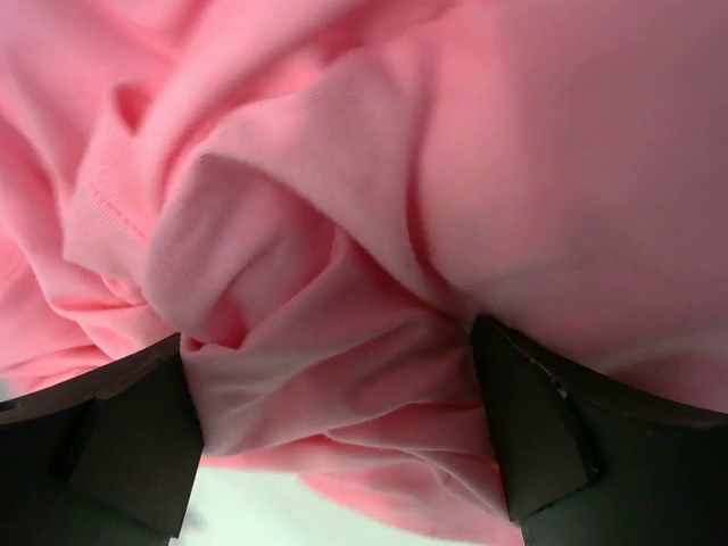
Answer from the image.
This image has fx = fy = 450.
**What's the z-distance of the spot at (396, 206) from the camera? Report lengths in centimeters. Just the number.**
10.6

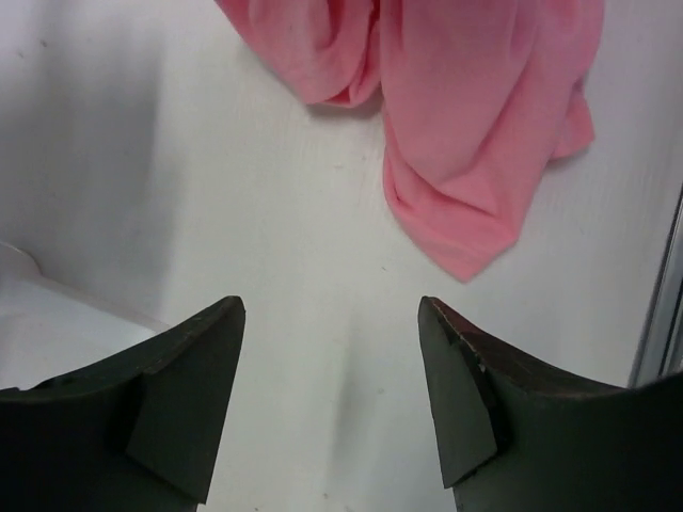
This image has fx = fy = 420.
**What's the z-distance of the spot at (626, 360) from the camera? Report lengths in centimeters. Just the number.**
25.1

